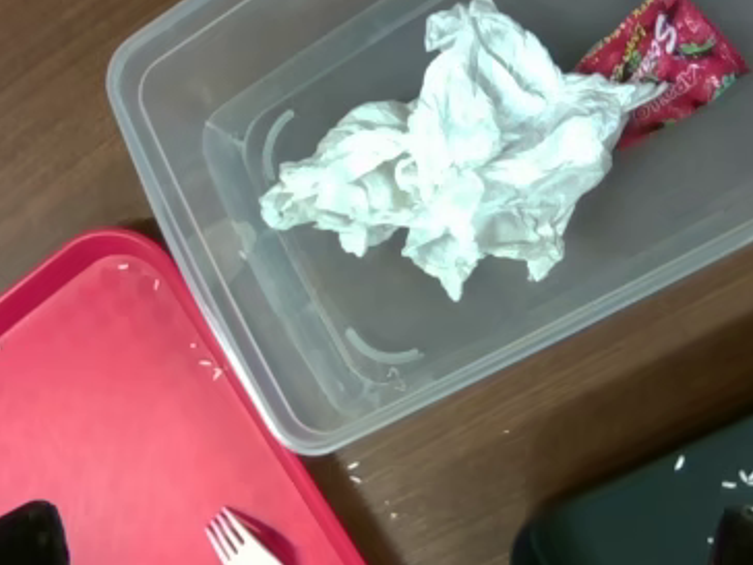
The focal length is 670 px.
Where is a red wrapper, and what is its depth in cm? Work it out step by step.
Location: (667, 46)
Edges: (617, 27), (690, 112)
Apparent size = sqrt((690 - 617)^2 + (112 - 27)^2) = 112 px
Physical size ≈ 5.2 cm
Distance = focal length * physical size / apparent size = 670 * 5.2 / 112 = 31.1 cm
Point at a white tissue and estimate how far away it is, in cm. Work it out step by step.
Location: (468, 164)
Edges: (371, 103), (570, 218)
Apparent size = sqrt((570 - 371)^2 + (218 - 103)^2) = 230 px
Physical size ≈ 10.7 cm
Distance = focal length * physical size / apparent size = 670 * 10.7 / 230 = 31.2 cm
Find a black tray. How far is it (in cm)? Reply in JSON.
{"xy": [607, 551], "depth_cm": 32.4}
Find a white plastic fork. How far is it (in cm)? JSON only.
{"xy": [253, 563], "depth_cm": 35.5}
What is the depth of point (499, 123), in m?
0.31
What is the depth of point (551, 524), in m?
0.33
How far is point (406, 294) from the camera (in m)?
0.34
